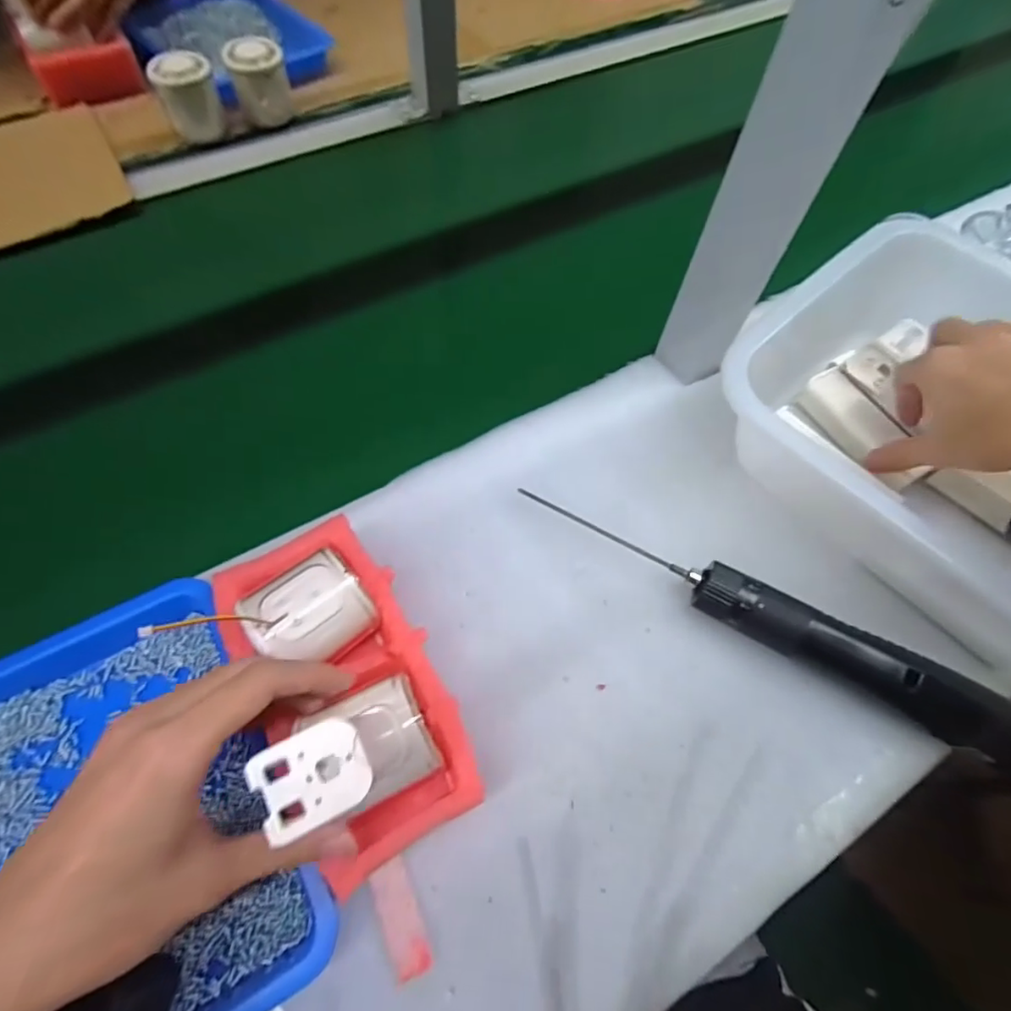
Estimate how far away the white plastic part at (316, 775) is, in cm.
16.9
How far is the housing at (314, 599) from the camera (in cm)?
30.3
